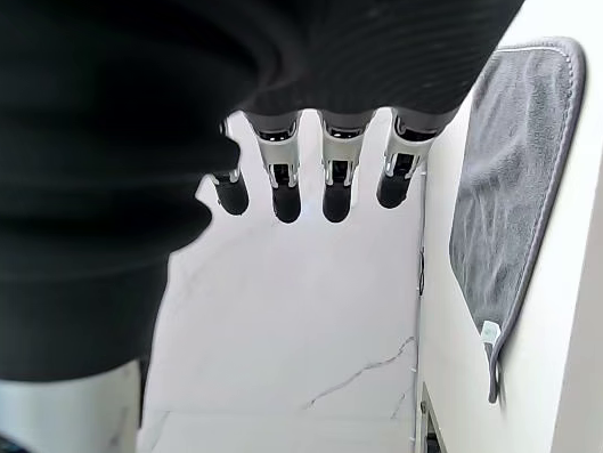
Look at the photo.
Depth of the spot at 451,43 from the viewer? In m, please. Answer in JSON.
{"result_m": 0.063}
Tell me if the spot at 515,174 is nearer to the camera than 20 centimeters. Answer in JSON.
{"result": false}
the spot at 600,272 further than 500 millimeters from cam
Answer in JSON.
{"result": false}
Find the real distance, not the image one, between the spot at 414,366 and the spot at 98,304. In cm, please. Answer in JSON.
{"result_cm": 90.9}
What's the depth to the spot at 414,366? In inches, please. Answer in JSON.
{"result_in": 33.2}
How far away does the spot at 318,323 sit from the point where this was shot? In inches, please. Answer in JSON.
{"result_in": 34.7}
